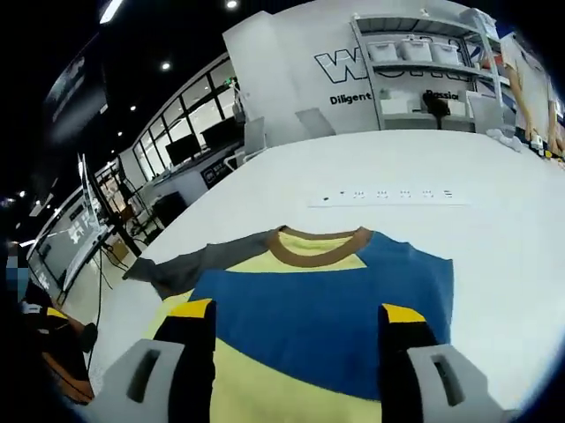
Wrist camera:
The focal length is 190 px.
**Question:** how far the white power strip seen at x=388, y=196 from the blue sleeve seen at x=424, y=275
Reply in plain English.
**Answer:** Just about 0.171 m.

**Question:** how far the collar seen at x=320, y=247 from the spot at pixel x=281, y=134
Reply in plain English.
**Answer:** Just about 2.374 m.

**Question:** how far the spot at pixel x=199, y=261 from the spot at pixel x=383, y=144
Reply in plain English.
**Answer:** Just about 0.597 m.

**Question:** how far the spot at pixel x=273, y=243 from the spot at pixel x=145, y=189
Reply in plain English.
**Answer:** Just about 5.110 m.

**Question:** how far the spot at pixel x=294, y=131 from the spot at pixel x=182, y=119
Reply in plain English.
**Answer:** Just about 3.029 m.

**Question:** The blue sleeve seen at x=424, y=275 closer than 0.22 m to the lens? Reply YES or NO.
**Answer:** YES

